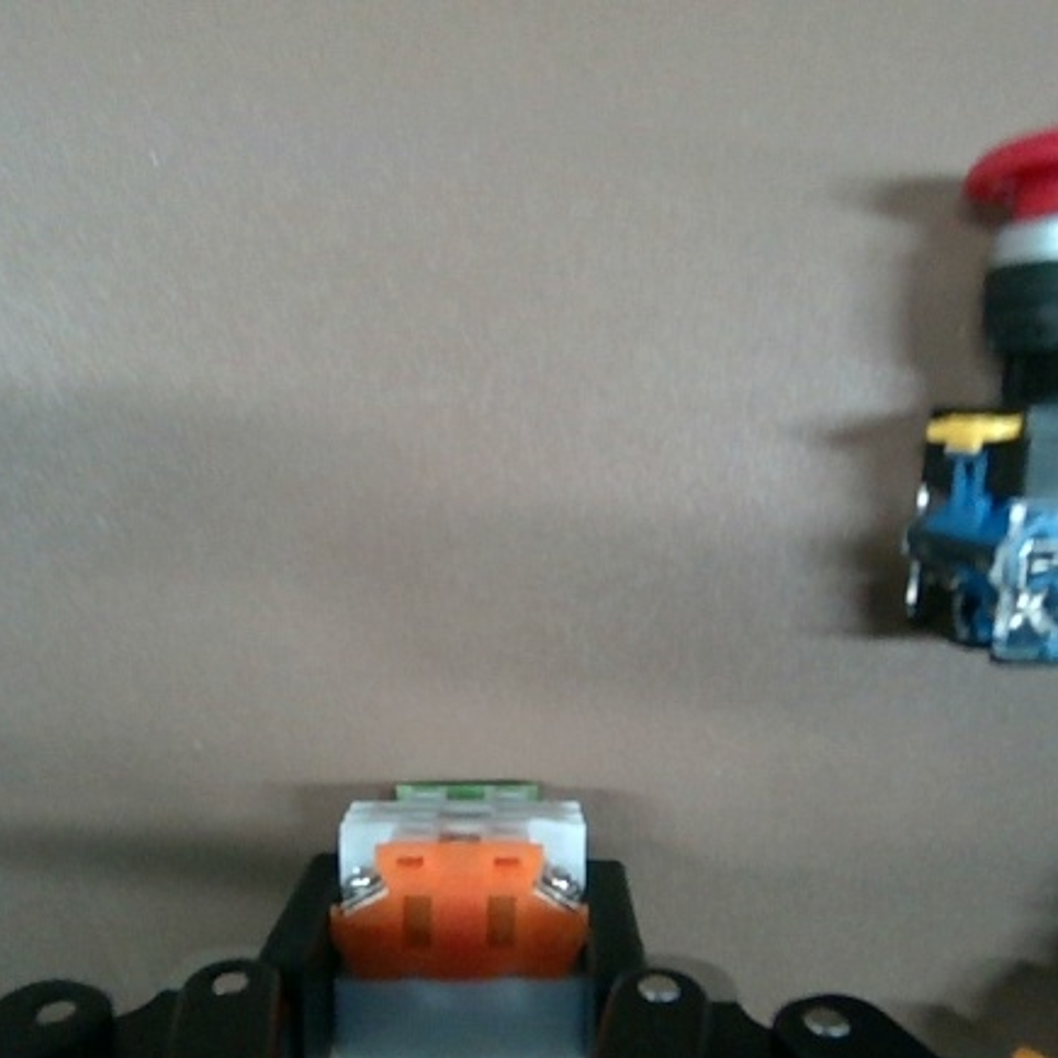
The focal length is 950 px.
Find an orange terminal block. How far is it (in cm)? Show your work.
Location: (456, 910)
Opposite edges: (334, 909), (587, 909)
Apparent size = 587 - 334 = 253 px
Physical size ≈ 3.7 cm
Distance from the camera = focal length * physical size / apparent size = 950 * 3.7 / 253 = 13.9 cm
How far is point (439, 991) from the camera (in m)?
0.136
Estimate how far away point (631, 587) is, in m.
0.159
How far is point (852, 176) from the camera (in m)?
0.153
